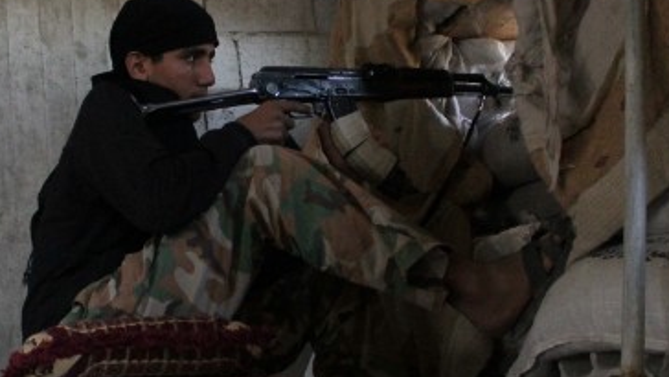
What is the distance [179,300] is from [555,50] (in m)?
0.70

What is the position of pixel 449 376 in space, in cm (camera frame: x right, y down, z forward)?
(20, 32, 217)

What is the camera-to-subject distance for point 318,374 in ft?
7.56

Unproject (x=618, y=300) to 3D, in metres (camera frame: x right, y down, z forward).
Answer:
(0.37, 0.15, 1.69)

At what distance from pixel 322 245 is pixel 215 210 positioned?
18 cm

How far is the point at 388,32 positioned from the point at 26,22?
106cm

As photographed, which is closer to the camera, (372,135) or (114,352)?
(114,352)

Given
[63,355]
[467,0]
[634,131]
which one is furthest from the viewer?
[467,0]

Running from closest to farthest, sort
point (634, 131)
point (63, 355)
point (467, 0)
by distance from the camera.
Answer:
point (634, 131) → point (63, 355) → point (467, 0)

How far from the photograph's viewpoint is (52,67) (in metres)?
2.99

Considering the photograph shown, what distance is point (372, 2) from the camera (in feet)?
7.85

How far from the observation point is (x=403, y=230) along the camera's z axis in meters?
1.98

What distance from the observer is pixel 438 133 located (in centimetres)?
240

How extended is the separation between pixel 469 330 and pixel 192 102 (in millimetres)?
629

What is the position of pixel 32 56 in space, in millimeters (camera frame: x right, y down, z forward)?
(-723, -317, 2994)

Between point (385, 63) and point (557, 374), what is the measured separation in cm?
73

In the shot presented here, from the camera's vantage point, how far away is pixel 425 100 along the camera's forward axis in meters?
2.43

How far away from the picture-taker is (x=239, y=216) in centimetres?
203

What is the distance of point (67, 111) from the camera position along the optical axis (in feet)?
9.75

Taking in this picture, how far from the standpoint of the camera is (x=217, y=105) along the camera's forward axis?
2270 millimetres

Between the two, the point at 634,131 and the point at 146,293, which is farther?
the point at 146,293

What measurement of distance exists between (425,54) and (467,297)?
597 millimetres
